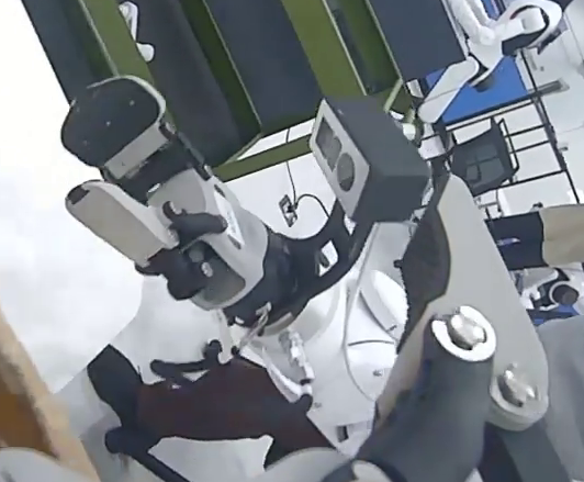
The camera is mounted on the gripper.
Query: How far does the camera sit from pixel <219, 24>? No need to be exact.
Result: 49 inches.
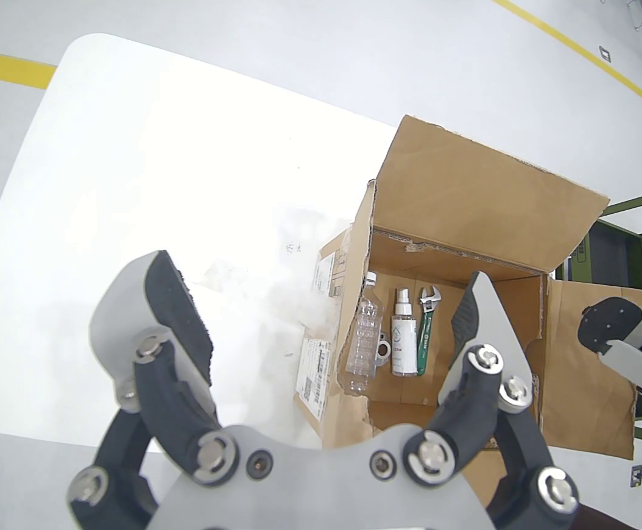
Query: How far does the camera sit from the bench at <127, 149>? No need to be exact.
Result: 17 inches.
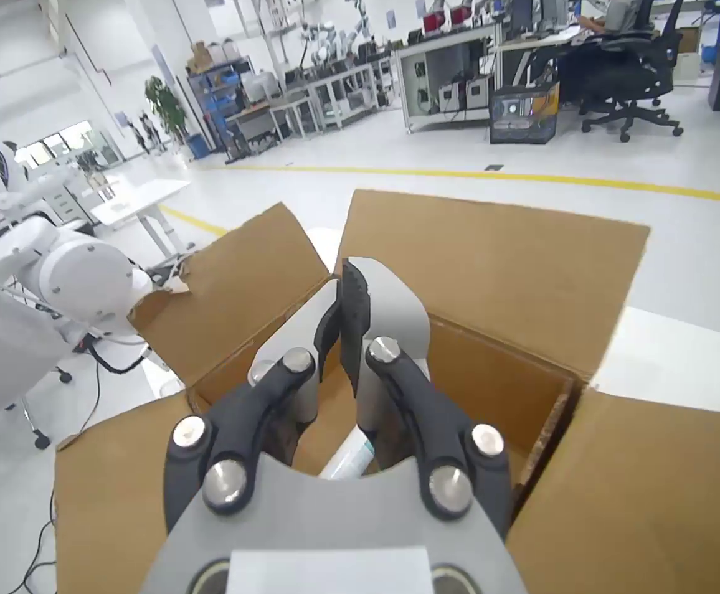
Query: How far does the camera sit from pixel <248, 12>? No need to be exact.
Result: 198 inches.
